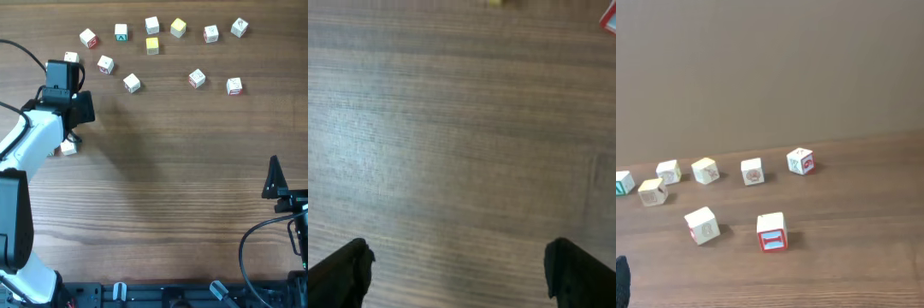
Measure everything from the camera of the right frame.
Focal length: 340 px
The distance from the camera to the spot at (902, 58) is 55.0 centimetres.
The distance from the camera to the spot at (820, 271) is 34.4 centimetres.
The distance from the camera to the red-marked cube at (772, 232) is 37.6 centimetres.
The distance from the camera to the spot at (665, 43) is 59.3 centimetres.
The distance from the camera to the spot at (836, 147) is 59.1 centimetres.
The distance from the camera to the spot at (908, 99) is 57.8 centimetres.
